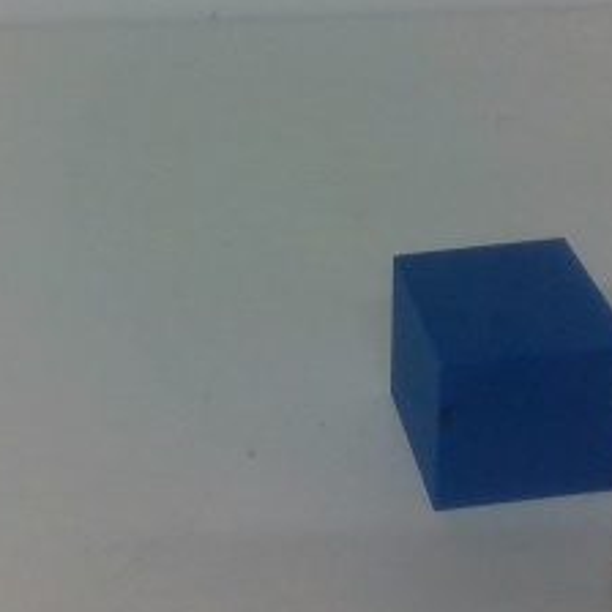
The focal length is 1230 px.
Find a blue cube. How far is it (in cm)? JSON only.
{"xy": [506, 337], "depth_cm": 31.3}
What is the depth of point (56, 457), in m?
0.363
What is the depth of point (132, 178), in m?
0.505
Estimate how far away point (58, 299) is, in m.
0.433
